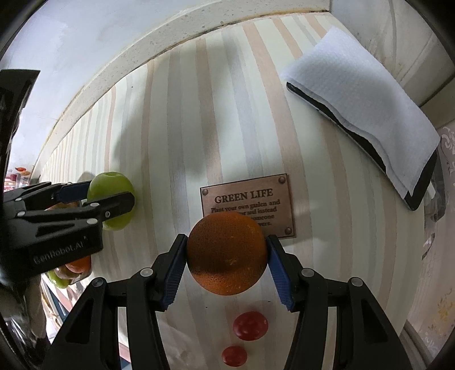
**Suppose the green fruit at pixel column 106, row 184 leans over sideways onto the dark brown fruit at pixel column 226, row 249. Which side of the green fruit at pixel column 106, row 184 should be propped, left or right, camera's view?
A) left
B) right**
B

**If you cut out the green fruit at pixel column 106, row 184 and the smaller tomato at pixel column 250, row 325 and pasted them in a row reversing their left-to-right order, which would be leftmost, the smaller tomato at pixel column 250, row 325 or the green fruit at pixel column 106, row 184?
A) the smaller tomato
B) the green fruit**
A

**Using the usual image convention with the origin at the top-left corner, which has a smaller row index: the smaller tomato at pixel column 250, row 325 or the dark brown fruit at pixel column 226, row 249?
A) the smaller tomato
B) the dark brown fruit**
B

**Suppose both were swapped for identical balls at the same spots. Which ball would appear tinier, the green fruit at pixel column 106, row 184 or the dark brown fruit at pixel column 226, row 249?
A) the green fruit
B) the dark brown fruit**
A

